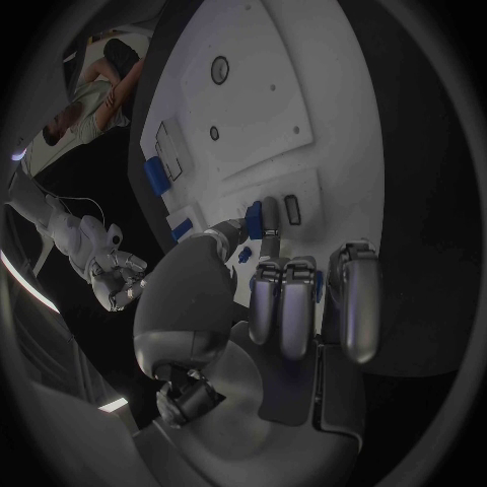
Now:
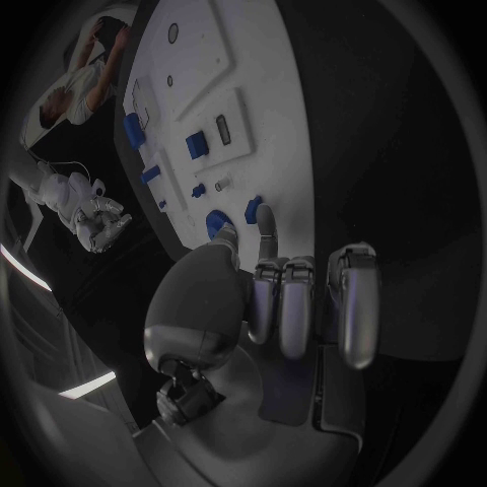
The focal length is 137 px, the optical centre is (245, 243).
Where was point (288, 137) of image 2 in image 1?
[360, 228]
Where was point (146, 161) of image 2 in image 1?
[172, 210]
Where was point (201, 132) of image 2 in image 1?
[261, 205]
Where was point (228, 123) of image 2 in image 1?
[300, 205]
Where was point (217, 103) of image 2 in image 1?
[288, 180]
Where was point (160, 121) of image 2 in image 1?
[194, 172]
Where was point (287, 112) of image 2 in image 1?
[364, 205]
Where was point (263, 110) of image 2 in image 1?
[340, 198]
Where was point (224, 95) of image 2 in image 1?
[299, 174]
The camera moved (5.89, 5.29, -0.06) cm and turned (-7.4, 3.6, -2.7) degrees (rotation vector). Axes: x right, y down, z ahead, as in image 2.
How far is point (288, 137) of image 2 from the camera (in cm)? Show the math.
In image 1: (360, 228)
Lens distortion: too large to triangulate
Depth ≈ 9.9 cm
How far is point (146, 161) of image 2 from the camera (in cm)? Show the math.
In image 1: (172, 210)
Lens distortion: too large to triangulate
Depth ≈ 27.1 cm
